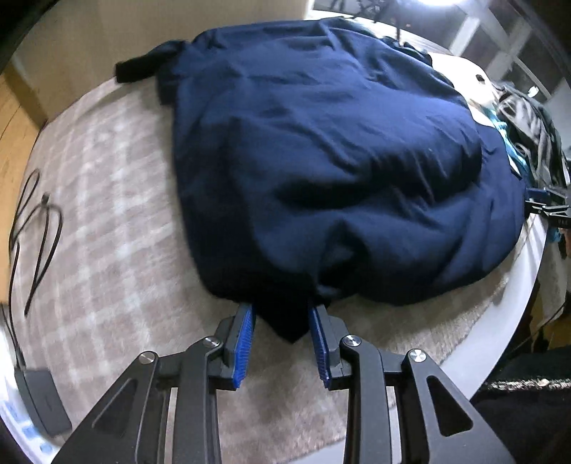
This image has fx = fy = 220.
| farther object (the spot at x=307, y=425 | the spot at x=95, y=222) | spot at x=95, y=222 |
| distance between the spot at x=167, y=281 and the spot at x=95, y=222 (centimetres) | 10.9 |
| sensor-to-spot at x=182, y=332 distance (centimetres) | 13.9 |
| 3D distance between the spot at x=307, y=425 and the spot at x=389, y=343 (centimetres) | 9.0 |
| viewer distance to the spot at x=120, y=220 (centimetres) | 16.1 |
